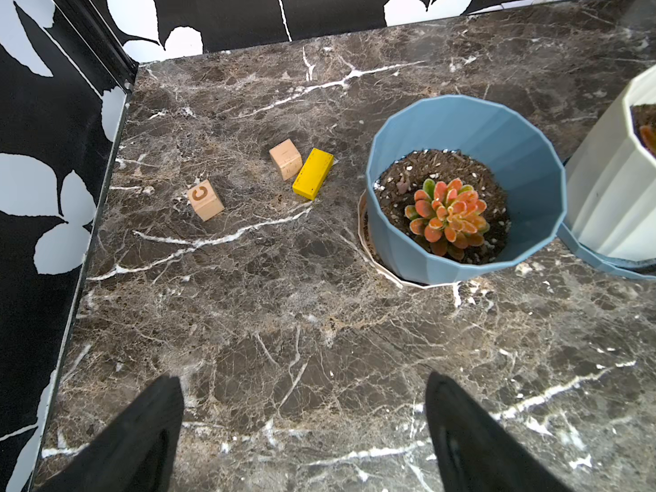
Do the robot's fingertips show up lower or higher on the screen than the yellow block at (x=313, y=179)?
Lower

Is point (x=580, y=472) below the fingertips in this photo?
Yes

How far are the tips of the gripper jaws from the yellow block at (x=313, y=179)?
About 0.282 metres

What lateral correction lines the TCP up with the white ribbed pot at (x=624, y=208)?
0.256 metres right

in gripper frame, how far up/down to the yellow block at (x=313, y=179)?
0.037 metres down

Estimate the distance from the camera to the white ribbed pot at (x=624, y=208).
About 0.239 metres

